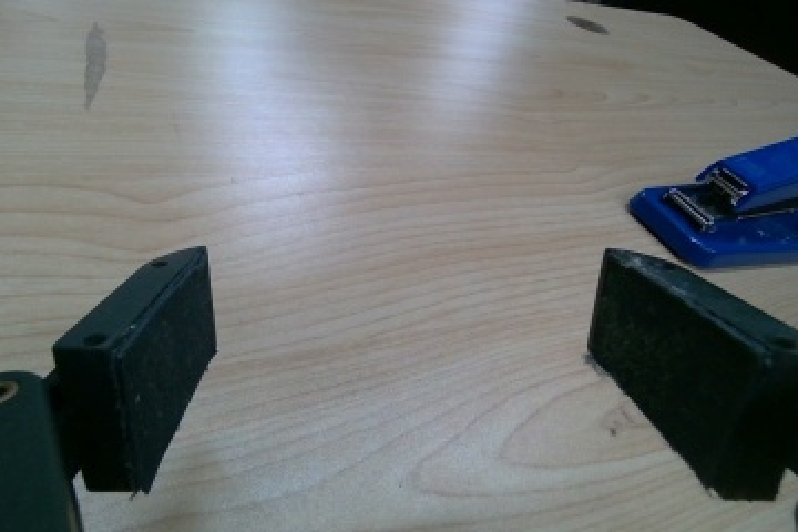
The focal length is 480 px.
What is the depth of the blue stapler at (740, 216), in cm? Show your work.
Actual size ≈ 5.2 cm
Edges: (724, 160), (754, 264)
Size in pixels = √((754 − 724)² + (264 − 160)²) = 108 px
Depth = focal length × actual size / size in pixels = 480 × 5.2 / 108 = 23.1 cm
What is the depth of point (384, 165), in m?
0.225
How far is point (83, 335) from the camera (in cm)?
6.7
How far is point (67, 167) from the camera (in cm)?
17.6
